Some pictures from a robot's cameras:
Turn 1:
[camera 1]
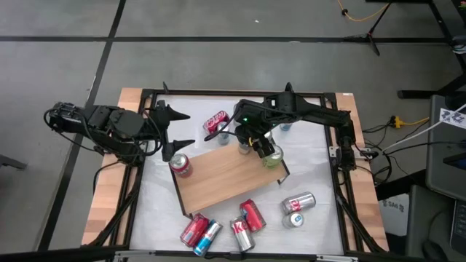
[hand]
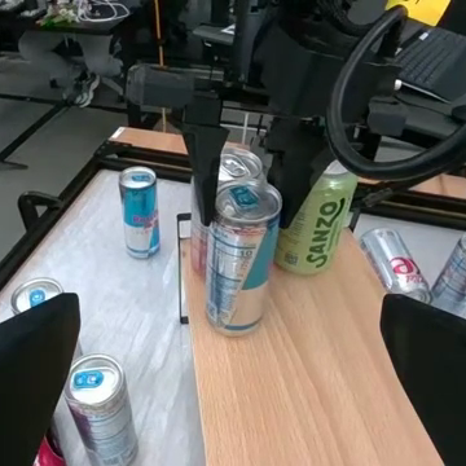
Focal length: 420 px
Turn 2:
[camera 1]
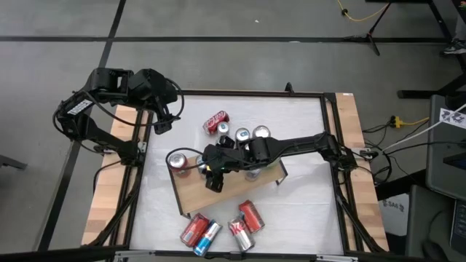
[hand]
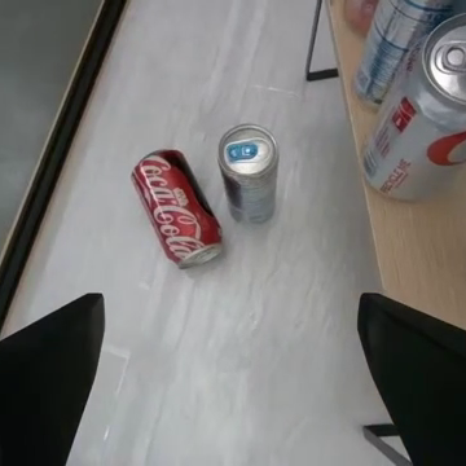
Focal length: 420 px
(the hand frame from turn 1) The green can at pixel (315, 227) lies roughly 29.0 centimeters from the fingertips.
